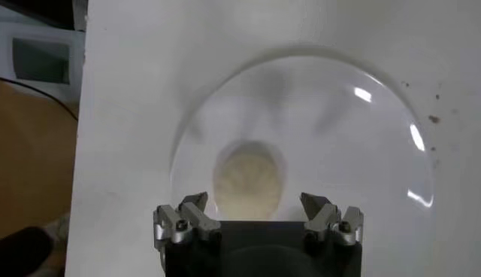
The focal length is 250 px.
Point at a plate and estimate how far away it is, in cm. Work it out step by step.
Location: (304, 105)
Opposite edges: (197, 109), (434, 198)
Size in the image = √((434 - 197)² + (198 - 109)²) = 253 px
Real size ≈ 30.7 cm
Depth = focal length × real size / size in the image = 250 × 30.7 / 253 = 30.3 cm
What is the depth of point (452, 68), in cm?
32.3
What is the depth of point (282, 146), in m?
0.306
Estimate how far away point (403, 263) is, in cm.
30.8
